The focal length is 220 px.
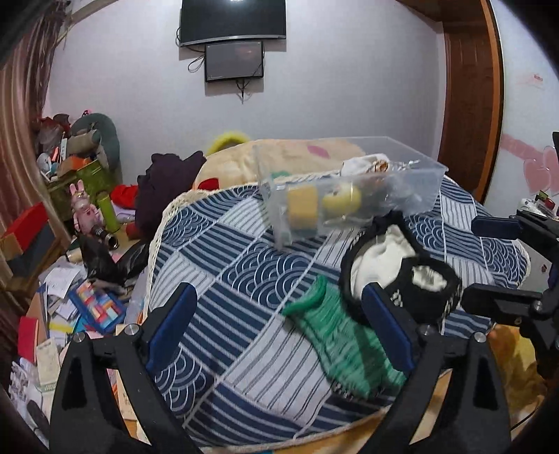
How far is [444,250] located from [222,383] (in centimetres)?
27.2

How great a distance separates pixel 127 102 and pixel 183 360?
5.740 ft

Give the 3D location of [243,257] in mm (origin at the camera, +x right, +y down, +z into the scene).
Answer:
(-41, 35, 235)

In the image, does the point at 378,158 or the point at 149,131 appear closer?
the point at 378,158

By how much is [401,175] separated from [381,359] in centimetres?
19.9

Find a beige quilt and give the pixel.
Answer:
[280,156]

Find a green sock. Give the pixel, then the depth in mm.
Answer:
(335, 339), 131 mm

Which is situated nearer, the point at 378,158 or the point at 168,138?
the point at 378,158

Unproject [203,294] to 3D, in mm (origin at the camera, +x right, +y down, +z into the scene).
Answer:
(-77, 68, 199)

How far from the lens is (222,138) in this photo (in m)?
1.440

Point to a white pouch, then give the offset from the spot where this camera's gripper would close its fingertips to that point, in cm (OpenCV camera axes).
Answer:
(363, 163), offset (11.7, -12.2, 14.7)

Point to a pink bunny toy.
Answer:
(82, 205)

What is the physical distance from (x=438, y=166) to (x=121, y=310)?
732 millimetres

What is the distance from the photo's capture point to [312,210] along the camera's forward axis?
22.2 centimetres

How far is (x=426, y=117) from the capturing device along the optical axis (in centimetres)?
166.5

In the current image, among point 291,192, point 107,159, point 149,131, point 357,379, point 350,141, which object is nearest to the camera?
point 357,379

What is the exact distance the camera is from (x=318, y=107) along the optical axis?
1.477 metres

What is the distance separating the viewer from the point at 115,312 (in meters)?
0.396

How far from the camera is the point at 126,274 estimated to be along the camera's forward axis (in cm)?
48.7

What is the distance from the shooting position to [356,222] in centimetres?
25.0

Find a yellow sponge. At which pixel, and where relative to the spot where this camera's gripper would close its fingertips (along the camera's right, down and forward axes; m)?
(302, 205), offset (0.023, -0.055, 0.084)

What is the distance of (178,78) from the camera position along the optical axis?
112.4 centimetres

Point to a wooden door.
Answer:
[467, 105]
